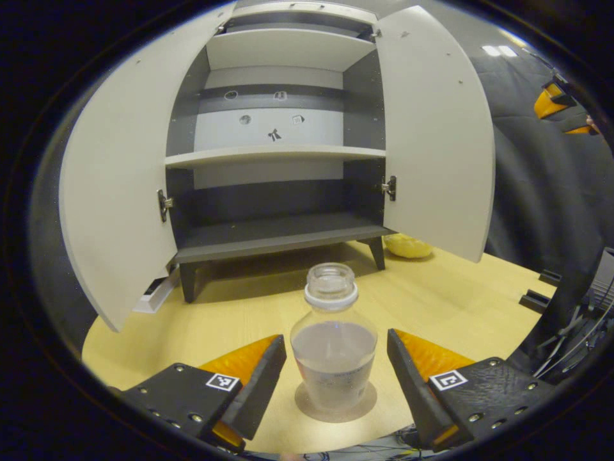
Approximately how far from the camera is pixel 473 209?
22.5cm

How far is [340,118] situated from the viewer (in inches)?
25.47

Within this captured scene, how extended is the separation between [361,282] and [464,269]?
0.287 m

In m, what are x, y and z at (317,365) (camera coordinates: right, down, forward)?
(0.004, 0.104, 0.110)

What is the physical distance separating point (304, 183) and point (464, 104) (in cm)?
51.2

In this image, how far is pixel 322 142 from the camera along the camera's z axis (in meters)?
0.659

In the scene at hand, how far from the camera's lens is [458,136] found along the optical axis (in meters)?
0.224

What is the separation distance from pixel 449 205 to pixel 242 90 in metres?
0.706

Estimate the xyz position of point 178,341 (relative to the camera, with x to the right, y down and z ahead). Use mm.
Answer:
(-233, 215, 255)

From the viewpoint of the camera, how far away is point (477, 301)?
0.938 feet

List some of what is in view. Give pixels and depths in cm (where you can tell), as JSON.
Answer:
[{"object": "bottle", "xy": [334, 342]}, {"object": "desk", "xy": [464, 307], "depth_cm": 28.0}, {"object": "cabinet", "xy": [278, 160]}, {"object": "coaster", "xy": [362, 410]}]

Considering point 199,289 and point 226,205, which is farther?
point 226,205

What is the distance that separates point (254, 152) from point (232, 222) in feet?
0.994

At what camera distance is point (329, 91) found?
1.955ft

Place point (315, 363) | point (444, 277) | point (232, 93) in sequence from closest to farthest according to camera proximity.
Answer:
point (315, 363), point (444, 277), point (232, 93)

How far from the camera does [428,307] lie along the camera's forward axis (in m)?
0.306

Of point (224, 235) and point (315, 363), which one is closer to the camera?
point (315, 363)

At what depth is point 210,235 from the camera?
1.490ft
